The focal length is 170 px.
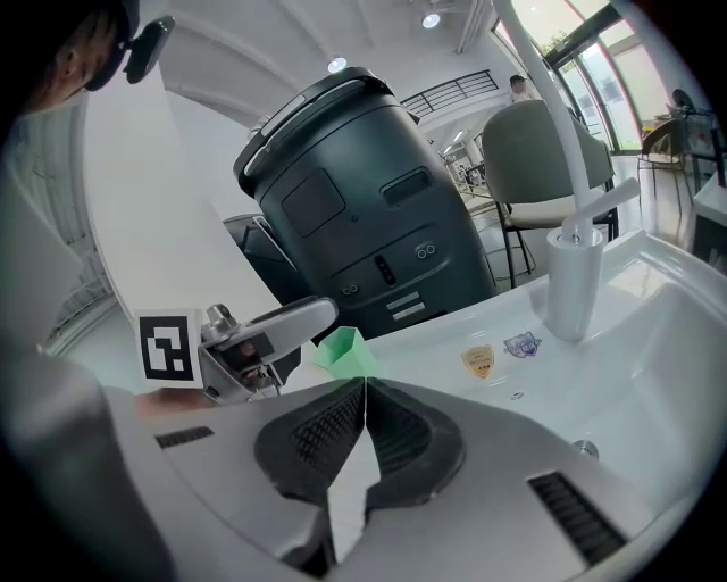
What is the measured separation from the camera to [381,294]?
1.573ft

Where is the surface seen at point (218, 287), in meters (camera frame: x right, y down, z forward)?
(-0.262, -0.007, 0.251)

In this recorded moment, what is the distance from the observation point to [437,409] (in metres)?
0.062

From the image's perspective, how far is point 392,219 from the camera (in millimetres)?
392

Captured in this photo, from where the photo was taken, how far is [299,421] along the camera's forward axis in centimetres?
5.4

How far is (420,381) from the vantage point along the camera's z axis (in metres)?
0.199

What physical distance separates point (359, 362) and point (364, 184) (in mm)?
375

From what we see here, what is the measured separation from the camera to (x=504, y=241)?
0.641 metres

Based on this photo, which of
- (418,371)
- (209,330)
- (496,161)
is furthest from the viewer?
(496,161)

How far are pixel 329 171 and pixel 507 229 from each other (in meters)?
0.752

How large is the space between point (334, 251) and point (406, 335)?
297 millimetres

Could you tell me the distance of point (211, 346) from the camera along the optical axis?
0.111m

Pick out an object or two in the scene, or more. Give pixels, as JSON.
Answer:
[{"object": "cup", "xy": [344, 350]}]

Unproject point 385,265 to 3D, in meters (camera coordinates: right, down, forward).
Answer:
(0.052, -0.067, 0.442)

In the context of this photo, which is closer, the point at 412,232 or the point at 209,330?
the point at 209,330

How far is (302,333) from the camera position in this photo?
13.9 centimetres

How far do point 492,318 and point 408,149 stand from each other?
1.298 feet

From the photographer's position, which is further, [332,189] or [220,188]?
[220,188]
